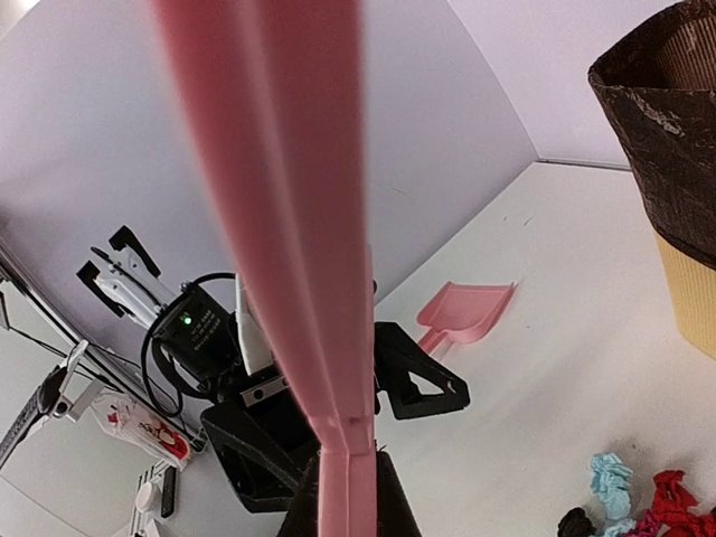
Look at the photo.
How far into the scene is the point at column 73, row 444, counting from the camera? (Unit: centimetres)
approximately 100.4 cm
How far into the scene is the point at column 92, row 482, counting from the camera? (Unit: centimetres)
approximately 105.7 cm
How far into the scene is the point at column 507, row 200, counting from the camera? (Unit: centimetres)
approximately 77.7 cm
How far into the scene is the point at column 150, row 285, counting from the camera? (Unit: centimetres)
approximately 39.3 cm
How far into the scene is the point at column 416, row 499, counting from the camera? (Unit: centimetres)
approximately 40.1 cm
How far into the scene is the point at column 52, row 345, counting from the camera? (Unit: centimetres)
approximately 70.0 cm
